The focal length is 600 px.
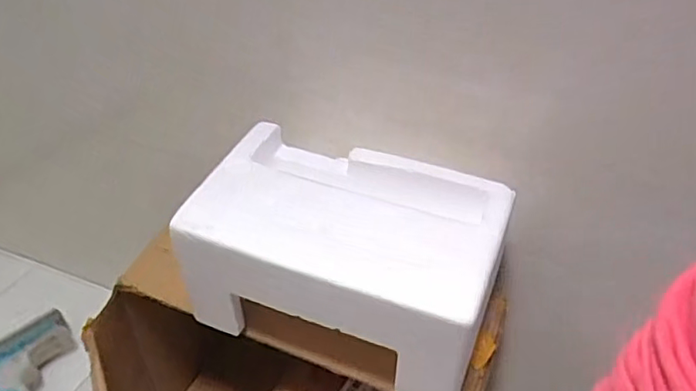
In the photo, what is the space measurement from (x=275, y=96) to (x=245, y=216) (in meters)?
0.28

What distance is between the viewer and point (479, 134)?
70.9cm

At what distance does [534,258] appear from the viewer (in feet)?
2.77

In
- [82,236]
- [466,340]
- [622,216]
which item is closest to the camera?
[466,340]

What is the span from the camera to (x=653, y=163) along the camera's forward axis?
28.85 inches

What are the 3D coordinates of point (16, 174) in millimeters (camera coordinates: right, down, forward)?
(-607, -38, 1125)

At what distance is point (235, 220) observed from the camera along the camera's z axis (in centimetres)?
63.7

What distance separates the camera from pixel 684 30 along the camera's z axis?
577mm

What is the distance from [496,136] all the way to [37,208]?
90.2 cm

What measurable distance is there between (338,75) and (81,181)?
1.862 feet

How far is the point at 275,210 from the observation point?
64.9cm

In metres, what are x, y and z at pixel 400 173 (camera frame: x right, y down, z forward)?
(0.062, -0.026, 0.700)

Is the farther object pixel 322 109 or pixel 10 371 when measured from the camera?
pixel 10 371

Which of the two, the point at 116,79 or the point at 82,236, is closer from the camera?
the point at 116,79

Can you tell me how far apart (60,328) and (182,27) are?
2.093 feet

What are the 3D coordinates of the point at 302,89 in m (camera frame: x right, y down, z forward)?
(-0.062, -0.147, 0.827)

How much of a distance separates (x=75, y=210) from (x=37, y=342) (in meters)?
0.24

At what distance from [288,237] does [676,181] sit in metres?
0.50

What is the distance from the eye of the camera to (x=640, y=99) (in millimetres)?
655

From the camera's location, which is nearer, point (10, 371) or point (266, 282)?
point (266, 282)

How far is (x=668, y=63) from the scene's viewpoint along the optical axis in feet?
2.01

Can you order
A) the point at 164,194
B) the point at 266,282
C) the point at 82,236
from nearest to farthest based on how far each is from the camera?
the point at 266,282 → the point at 164,194 → the point at 82,236

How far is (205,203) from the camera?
2.134 ft
